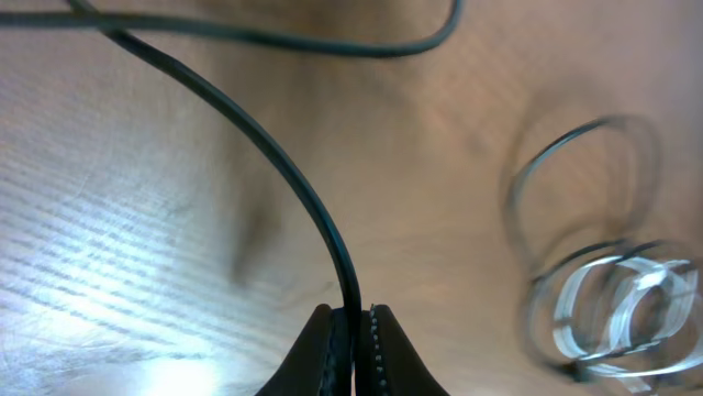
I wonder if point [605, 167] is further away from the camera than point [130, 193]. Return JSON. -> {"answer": true}
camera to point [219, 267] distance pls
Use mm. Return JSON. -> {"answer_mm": 195}
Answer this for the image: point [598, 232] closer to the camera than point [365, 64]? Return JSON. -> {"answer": false}
